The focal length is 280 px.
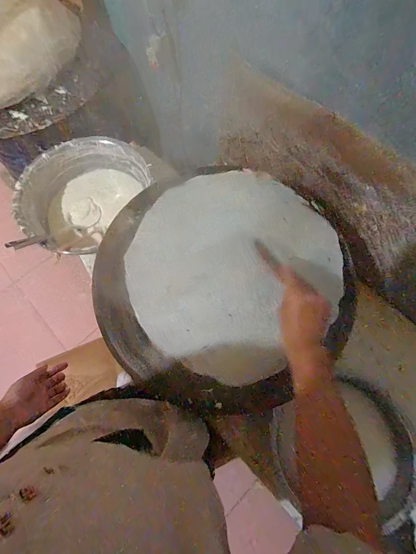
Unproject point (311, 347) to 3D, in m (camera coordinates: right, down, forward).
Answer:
(0.192, 0.130, 0.515)

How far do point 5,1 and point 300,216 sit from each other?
0.962 meters

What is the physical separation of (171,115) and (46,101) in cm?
37.8

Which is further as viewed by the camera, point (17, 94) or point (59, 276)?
point (59, 276)

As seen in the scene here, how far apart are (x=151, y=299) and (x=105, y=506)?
0.332 meters

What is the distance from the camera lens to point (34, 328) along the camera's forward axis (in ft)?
4.681

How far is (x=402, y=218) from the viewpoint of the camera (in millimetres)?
667

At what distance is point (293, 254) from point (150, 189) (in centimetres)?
36.4

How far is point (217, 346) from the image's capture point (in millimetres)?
533

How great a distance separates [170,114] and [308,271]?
0.704 m

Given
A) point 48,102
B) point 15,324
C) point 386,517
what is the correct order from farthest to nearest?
point 15,324
point 48,102
point 386,517

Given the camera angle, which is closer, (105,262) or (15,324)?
(105,262)

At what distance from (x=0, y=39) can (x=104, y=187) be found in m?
0.437

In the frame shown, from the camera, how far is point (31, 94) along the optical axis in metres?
0.832

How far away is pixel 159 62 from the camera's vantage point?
0.830 m

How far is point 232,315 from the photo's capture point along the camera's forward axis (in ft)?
1.782

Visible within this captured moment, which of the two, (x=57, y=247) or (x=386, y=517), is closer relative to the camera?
(x=386, y=517)

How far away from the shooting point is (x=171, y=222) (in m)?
0.626

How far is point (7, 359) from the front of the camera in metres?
1.330

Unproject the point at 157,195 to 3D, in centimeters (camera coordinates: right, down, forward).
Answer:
(-11.6, -18.8, 64.3)

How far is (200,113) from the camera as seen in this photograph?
89.1 centimetres

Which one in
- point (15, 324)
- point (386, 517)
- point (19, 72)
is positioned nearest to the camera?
point (386, 517)

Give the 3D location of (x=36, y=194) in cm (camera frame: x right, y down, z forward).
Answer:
(-56.7, -27.3, 91.8)
